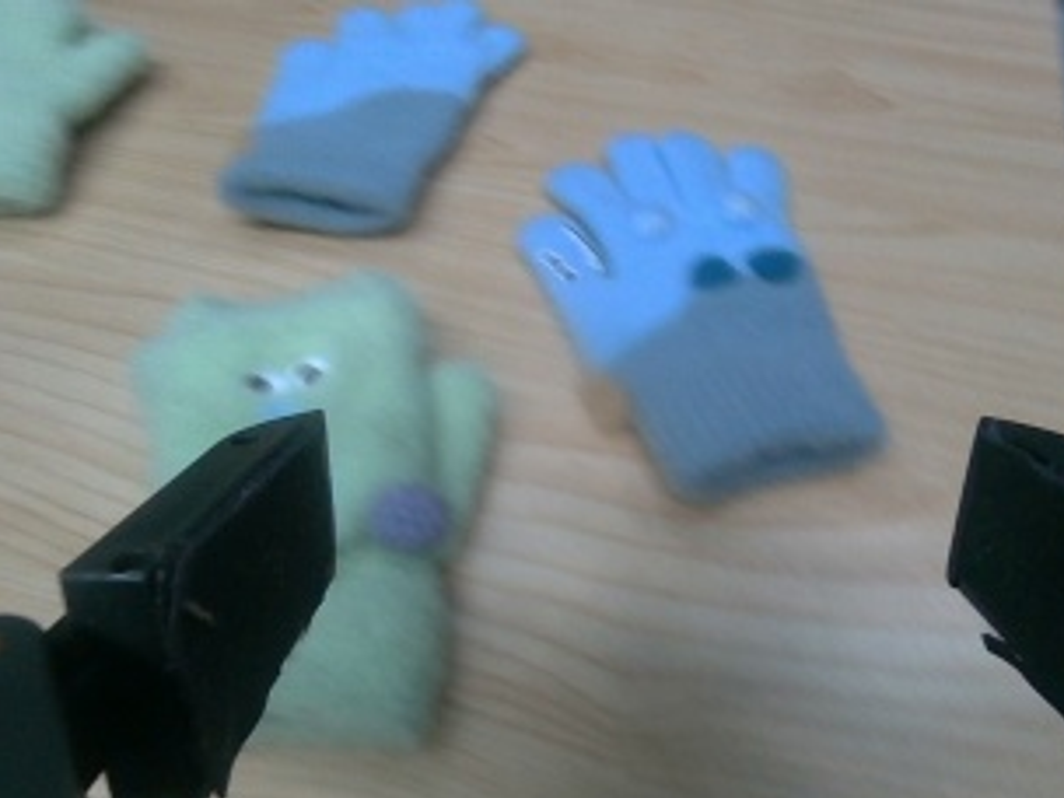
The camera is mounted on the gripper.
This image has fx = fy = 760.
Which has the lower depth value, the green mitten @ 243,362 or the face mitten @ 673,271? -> the green mitten
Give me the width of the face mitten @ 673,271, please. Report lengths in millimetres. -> ~69 mm
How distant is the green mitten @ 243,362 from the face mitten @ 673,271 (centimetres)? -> ~11.3 cm
